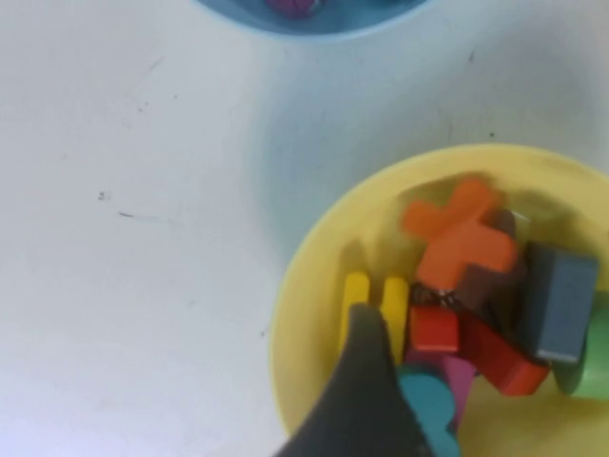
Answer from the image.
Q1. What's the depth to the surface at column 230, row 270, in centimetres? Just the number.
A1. 22.0

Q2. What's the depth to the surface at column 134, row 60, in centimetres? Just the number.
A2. 21.9

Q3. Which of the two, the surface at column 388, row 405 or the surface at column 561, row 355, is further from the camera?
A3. surface at column 561, row 355

